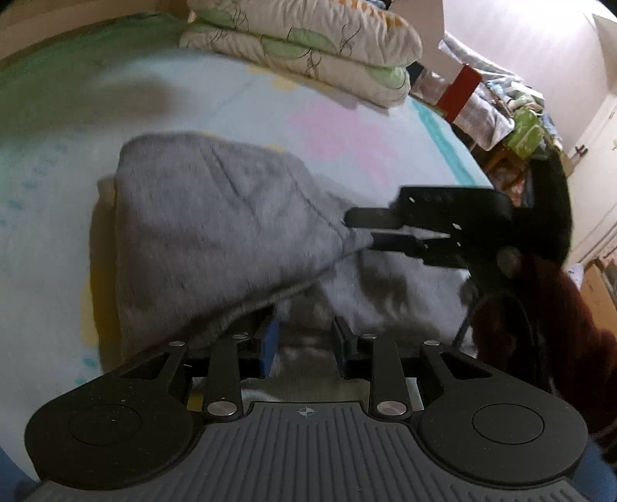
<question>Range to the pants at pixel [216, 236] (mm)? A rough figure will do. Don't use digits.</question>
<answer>One hundred fifty millimetres.</answer>
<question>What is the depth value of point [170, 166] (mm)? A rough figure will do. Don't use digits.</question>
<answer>One hundred sixty-five millimetres.</answer>
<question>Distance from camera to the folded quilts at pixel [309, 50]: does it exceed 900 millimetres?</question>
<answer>No.</answer>
